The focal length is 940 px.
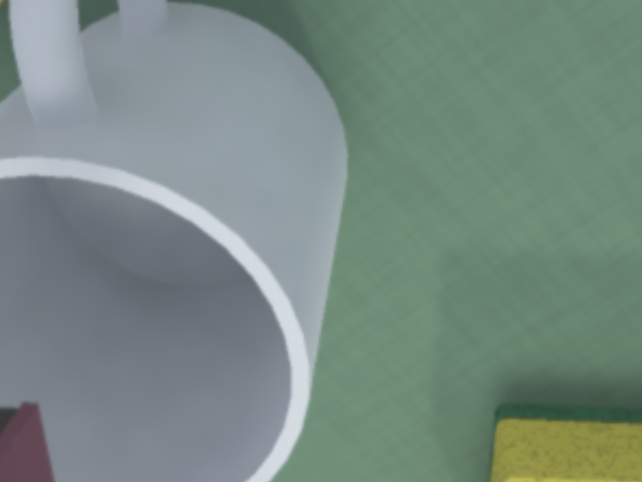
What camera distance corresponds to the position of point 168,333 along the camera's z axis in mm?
238

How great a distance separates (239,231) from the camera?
151 millimetres

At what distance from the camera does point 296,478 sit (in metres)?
0.29

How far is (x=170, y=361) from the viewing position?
0.23m

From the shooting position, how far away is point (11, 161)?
0.482ft

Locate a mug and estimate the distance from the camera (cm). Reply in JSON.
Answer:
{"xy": [105, 265], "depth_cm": 25.2}
